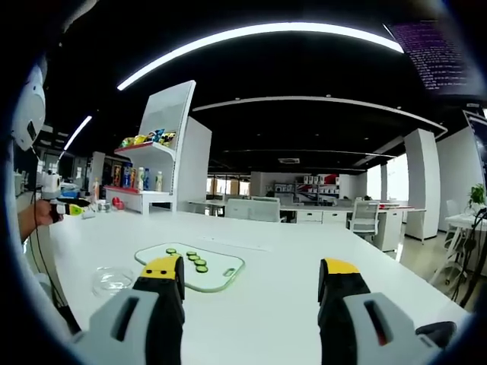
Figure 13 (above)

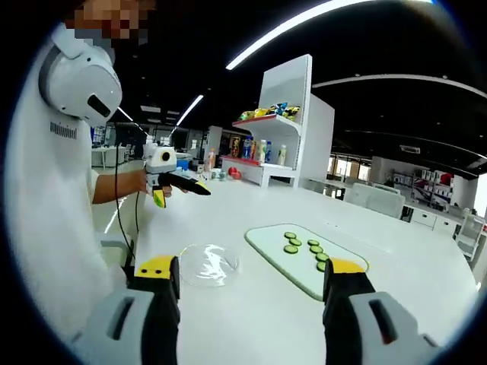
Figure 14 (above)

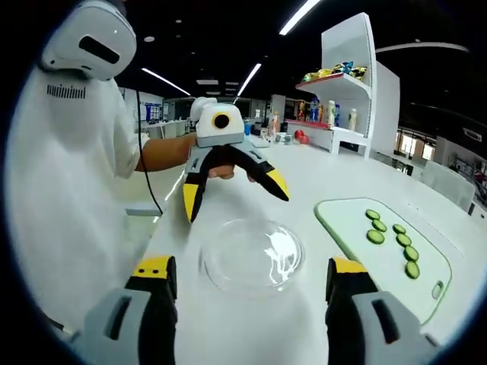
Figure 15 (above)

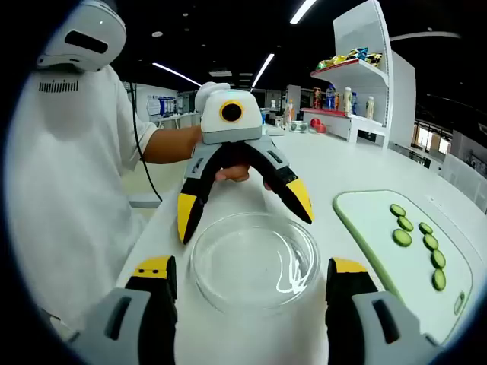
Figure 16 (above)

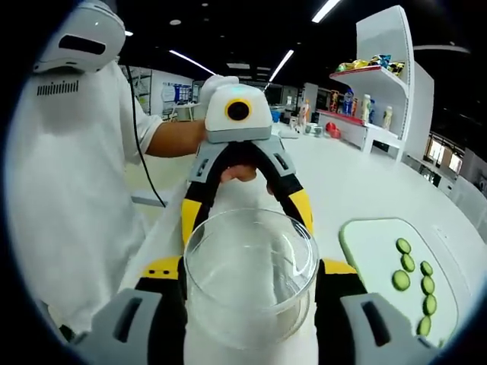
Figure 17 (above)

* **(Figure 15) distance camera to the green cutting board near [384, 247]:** 16.1 centimetres
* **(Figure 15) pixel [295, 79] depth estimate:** 464.6 centimetres
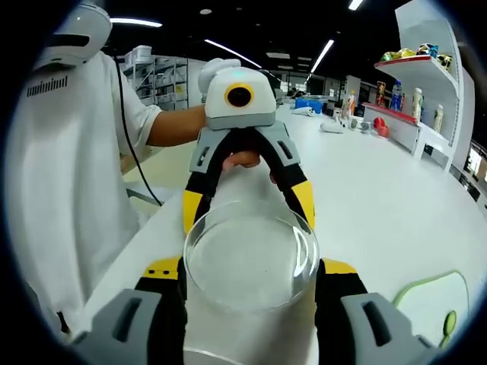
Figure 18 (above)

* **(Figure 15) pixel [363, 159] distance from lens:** 86.1 centimetres
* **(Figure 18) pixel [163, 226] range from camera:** 14.9 centimetres
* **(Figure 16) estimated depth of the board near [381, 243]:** 13.0 centimetres
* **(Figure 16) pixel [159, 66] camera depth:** 341.3 centimetres
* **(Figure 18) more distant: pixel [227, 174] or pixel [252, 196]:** Pixel [227, 174]
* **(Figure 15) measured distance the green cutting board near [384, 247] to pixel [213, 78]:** 669.0 centimetres
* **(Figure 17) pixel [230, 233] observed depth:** 14.6 centimetres
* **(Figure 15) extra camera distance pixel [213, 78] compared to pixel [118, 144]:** 486.0 centimetres
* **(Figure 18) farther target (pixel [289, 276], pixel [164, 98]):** Pixel [164, 98]
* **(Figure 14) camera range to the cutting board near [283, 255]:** 30.8 centimetres
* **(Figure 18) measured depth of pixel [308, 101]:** 99.5 centimetres
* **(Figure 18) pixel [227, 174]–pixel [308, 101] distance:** 104.0 centimetres
